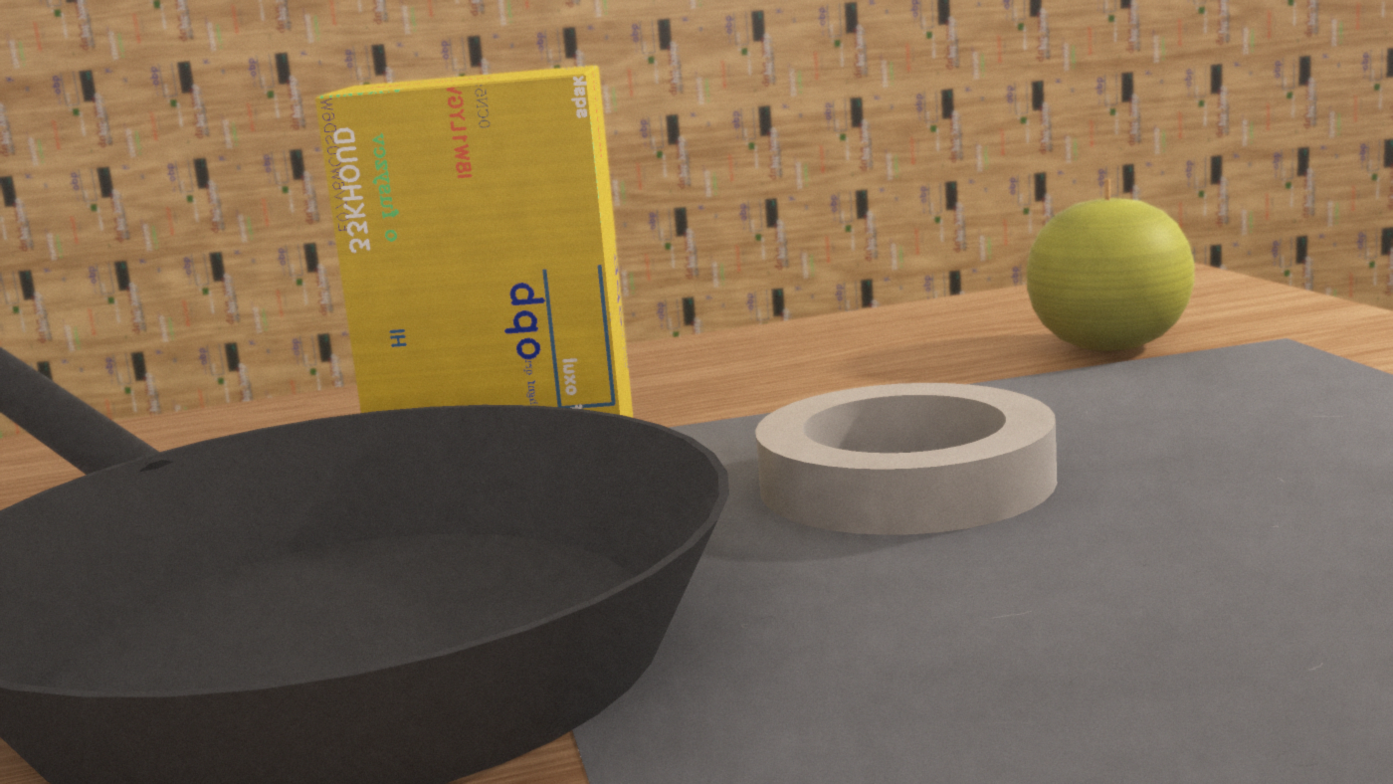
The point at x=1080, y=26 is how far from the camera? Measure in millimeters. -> about 3637 mm
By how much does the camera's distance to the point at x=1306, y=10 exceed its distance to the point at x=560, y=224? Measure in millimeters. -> about 3093 mm
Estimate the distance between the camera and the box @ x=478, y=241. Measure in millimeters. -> about 582 mm
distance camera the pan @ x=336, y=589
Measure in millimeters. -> about 516 mm
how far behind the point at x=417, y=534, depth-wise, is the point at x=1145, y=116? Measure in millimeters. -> about 3143 mm
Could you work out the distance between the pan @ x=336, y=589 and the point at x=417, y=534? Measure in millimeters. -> about 52 mm
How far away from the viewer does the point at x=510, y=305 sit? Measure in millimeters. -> about 589 mm
